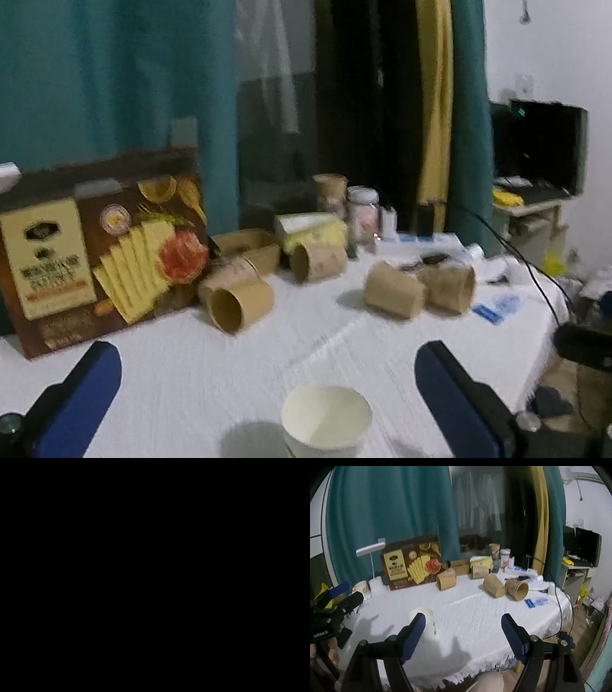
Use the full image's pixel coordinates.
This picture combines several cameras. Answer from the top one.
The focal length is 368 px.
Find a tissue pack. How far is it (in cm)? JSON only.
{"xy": [328, 235], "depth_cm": 68.9}
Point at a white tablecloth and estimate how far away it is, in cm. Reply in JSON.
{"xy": [180, 370], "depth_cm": 43.5}
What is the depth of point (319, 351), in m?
0.461
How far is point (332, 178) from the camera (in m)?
0.827
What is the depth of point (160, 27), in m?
0.529
